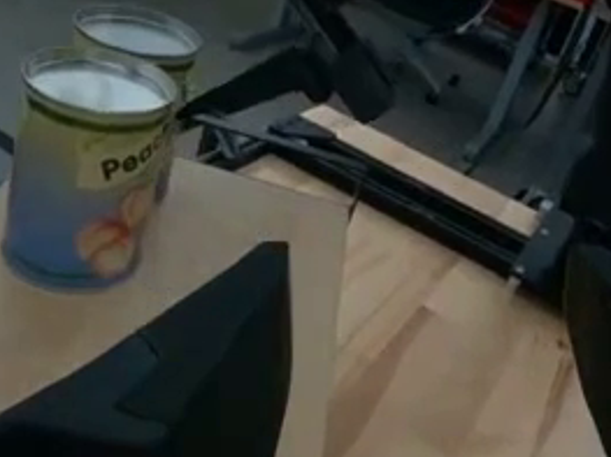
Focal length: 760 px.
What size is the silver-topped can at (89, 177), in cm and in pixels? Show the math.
True span: about 11.1 cm
Edge pixels: (76, 287), (104, 54)
Apparent span = sqrt((104 - 76)^2 + (287 - 54)^2) = 235 px
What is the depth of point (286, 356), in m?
0.10
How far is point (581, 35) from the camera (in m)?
3.44
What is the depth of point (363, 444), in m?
0.53
